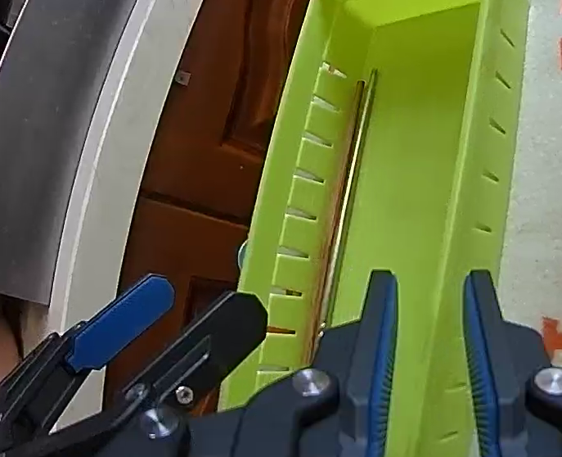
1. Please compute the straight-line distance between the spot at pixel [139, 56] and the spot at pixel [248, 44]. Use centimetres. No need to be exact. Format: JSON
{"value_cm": 12}
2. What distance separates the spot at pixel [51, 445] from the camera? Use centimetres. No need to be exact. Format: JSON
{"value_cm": 11}
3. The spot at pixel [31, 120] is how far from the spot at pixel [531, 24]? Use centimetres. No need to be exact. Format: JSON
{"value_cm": 35}
